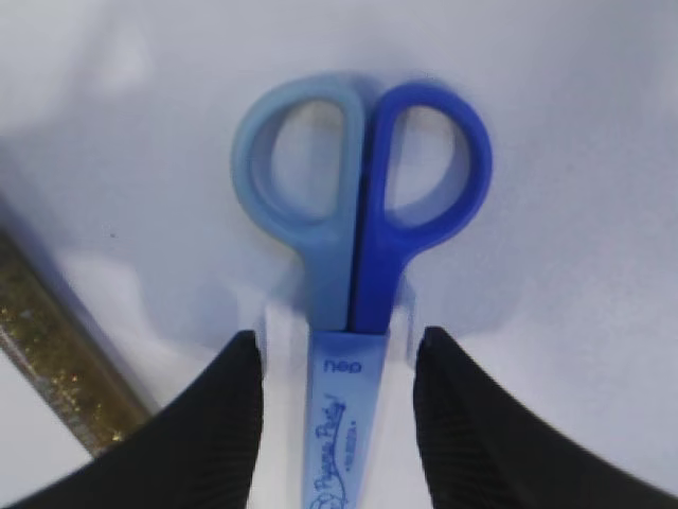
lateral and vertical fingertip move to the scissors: Right by 0.4 cm and up by 2.4 cm.
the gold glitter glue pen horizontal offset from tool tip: Left by 6.2 cm.
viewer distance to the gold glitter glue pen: 11.1 cm.
